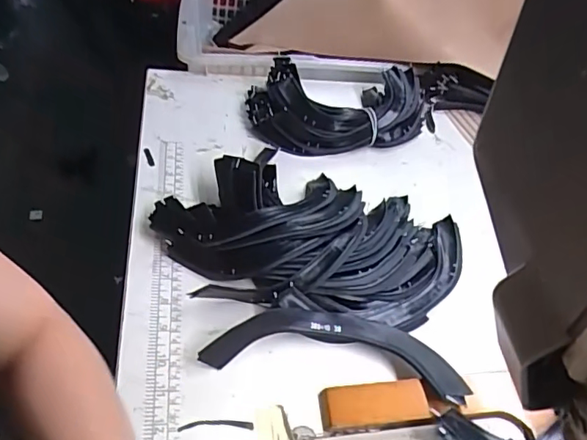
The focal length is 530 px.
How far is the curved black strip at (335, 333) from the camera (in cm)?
43.2
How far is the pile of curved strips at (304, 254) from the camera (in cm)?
49.7
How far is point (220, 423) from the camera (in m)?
0.40
